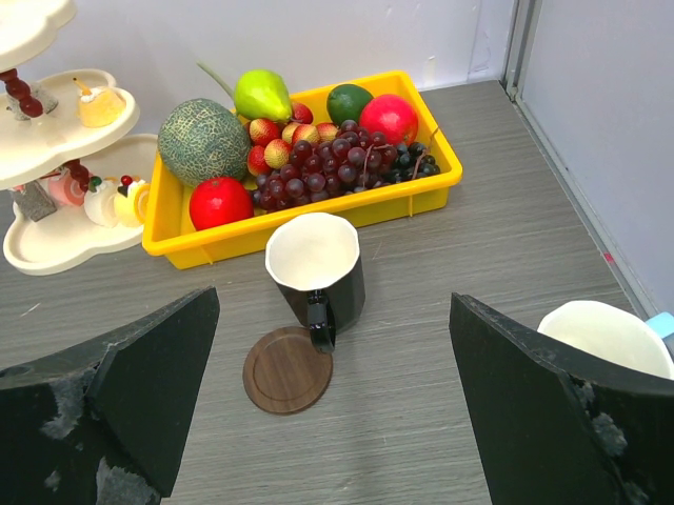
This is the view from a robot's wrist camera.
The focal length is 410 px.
Q: Out of the spot at pixel (129,340) and the spot at pixel (95,257), which one is the farther away?
A: The spot at pixel (95,257)
Q: Of the spot at pixel (295,137) and the spot at pixel (98,362), which one is farther from the camera?
A: The spot at pixel (295,137)
Q: Who is nearer to the camera, the spot at pixel (365,416) or the spot at pixel (611,188)?
A: The spot at pixel (365,416)
Q: What's the camera depth reading for the spot at pixel (600,157)? A rough figure will do. Don't use digits.
A: Four hundred ninety-four millimetres
Q: Taking depth into account, what's the distance between the spot at pixel (600,157) and the spot at pixel (129,340)? A rough figure will do. Don't use digits.
A: Five hundred fifty-eight millimetres
Q: dist the spot at pixel (95,257) to the spot at pixel (295,137)? A rough figure will do. Don't use digits.
A: Three hundred ten millimetres
Q: What's the spatial distance between the spot at pixel (98,362) and the spot at pixel (611,188)? A rough figure will do. Don't use digits.
A: Five hundred fifty-six millimetres
